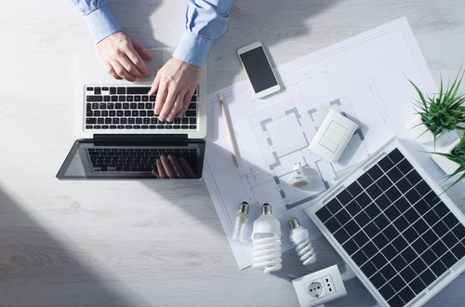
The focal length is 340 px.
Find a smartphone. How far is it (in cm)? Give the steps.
Location: (259, 69)
Edges: (247, 45), (269, 94)
Size in pixels = √((269 − 247)² + (94 − 45)²) = 54 px
Physical size ≈ 13.5 cm
Distance = focal length × physical size / size in pixels = 340 × 13.5 / 54 = 85.0 cm
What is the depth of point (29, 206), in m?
0.858
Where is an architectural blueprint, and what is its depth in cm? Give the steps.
Location: (298, 120)
Edges: (213, 200), (418, 47)
Size in pixels = √((418 − 213)² + (200 − 47)²) = 256 px
Physical size ≈ 64.4 cm
Distance = focal length × physical size / size in pixels = 340 × 64.4 / 256 = 85.5 cm
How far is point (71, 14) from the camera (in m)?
0.858
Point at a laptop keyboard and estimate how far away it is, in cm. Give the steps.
Location: (131, 110)
Edges: (86, 104), (196, 117)
Size in pixels = √((196 − 86)² + (117 − 104)²) = 111 px
Physical size ≈ 27.0 cm
Distance = focal length × physical size / size in pixels = 340 × 27.0 / 111 = 82.7 cm
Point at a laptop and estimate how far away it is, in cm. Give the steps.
Location: (131, 126)
Edges: (75, 117), (204, 140)
Size in pixels = √((204 − 75)² + (140 − 117)²) = 131 px
Physical size ≈ 31.4 cm
Distance = focal length × physical size / size in pixels = 340 × 31.4 / 131 = 81.5 cm
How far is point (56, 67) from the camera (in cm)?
86.2
